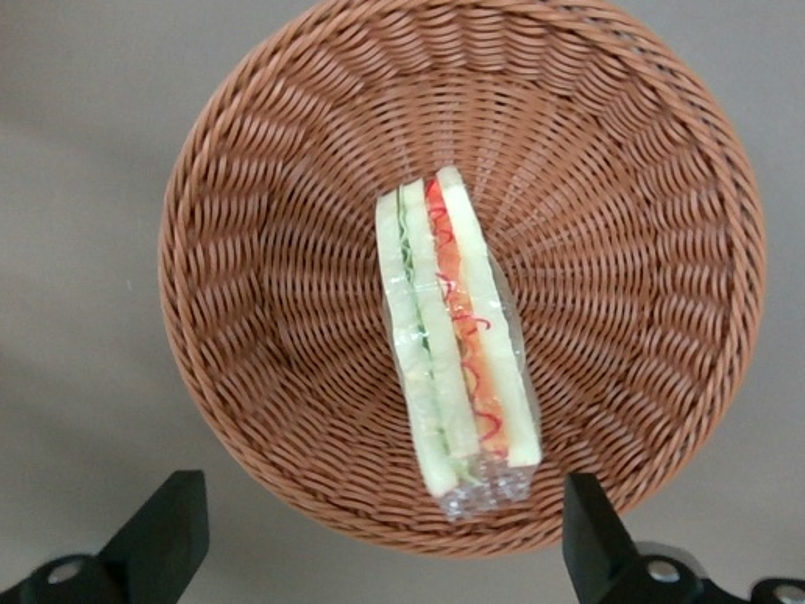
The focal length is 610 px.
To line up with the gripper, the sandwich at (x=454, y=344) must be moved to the left in this image.
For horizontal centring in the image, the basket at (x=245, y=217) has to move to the right.
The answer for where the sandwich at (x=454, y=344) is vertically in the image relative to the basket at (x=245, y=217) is down.
